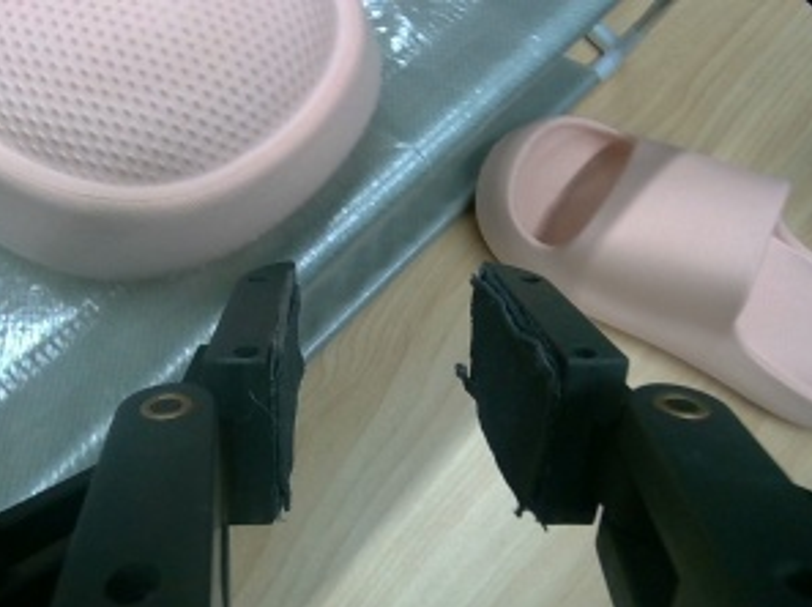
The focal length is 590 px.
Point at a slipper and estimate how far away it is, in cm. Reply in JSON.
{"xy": [646, 225], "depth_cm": 27.6}
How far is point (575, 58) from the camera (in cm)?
37.1
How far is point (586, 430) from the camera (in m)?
0.081
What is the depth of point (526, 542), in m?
0.299
